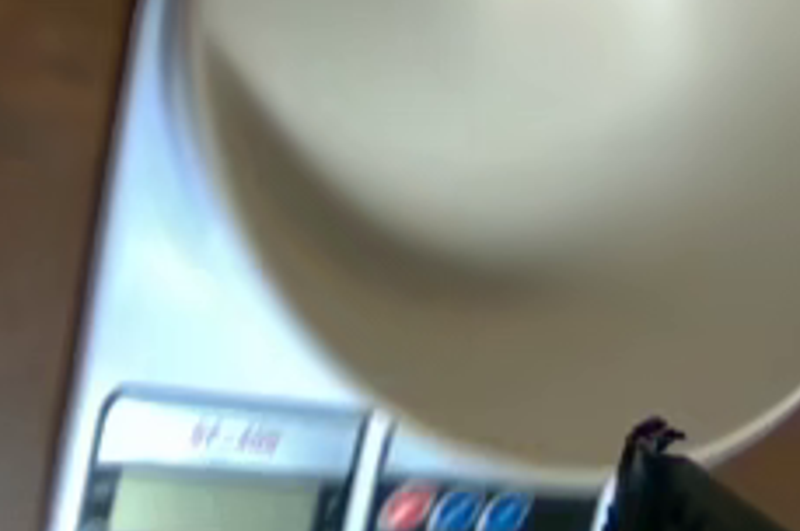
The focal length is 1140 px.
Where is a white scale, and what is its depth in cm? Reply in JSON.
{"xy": [267, 522], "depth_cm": 28.2}
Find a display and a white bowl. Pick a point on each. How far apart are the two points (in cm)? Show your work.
Display: at (179, 511), depth ≈ 27.4 cm
White bowl: at (567, 8), depth ≈ 28.2 cm
Difference in the image plane ≈ 15.5 cm
Depth difference = 28.2 − 27.4 = 0.8 cm
Total distance = √(difference in the image plane² + depth difference²) = √(15.5² + 0.8²) = 15.5 cm
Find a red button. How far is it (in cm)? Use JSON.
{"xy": [406, 504], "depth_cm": 29.3}
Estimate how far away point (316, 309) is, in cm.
21.7
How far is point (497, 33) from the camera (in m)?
0.275
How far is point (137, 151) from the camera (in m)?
0.267
